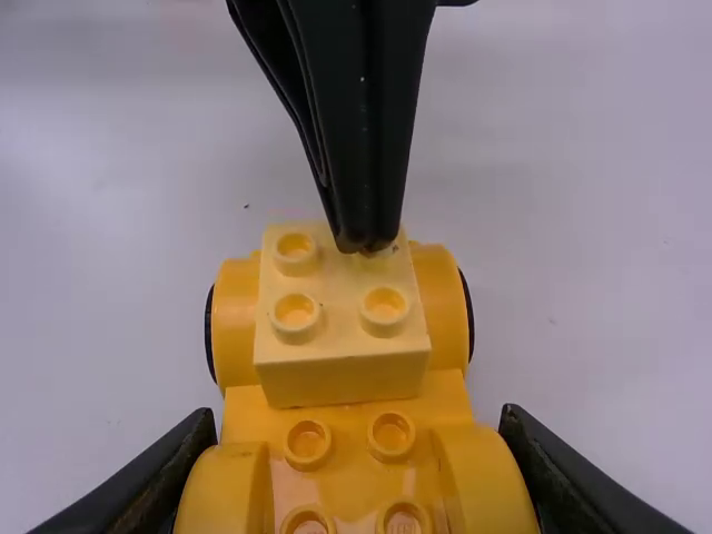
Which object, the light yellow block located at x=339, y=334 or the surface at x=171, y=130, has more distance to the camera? the surface at x=171, y=130
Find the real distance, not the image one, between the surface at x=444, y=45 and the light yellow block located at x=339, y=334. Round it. Looks like 0.22 meters.
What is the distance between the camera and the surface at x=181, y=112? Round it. Maybe 0.21 meters.
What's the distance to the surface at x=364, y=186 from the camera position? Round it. The camera is 0.07 meters from the surface at x=364, y=186.
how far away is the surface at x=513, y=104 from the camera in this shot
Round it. Roughly 0.20 meters.
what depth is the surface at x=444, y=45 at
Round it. Its depth is about 0.25 meters.
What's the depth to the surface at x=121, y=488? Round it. I'd estimate 0.06 meters.
